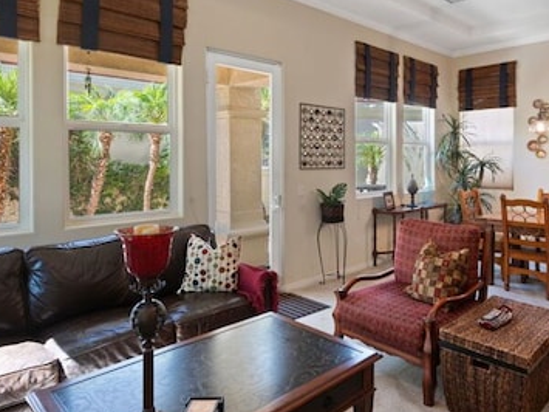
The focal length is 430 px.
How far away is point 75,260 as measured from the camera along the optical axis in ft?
9.61

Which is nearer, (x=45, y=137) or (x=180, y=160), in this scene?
(x=45, y=137)

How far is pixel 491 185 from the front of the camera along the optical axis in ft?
20.1

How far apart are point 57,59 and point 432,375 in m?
3.16

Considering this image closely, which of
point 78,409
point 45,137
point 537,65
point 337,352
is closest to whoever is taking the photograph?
point 78,409

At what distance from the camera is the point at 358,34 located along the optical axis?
5052 mm

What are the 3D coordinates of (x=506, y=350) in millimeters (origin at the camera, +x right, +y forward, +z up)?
(1174, 2133, -724)

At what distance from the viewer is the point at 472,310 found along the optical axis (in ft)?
8.60

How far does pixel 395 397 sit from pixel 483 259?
1.09 metres

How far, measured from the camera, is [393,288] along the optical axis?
3.13 m

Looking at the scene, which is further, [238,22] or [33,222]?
[238,22]

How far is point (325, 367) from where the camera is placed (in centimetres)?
194

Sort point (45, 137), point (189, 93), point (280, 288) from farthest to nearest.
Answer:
point (280, 288)
point (189, 93)
point (45, 137)

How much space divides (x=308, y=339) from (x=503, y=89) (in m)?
5.26

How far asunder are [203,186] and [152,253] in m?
2.41

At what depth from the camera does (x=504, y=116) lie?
592cm

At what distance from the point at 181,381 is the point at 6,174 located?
204 cm

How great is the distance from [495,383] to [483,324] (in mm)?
312

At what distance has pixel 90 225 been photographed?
335 centimetres

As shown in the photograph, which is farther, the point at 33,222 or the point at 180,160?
the point at 180,160

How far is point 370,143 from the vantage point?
5489 mm

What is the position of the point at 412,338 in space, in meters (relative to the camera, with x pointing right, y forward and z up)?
(0.83, 2.58, -0.78)

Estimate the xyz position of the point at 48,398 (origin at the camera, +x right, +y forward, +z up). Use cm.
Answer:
(-83, 182, -71)
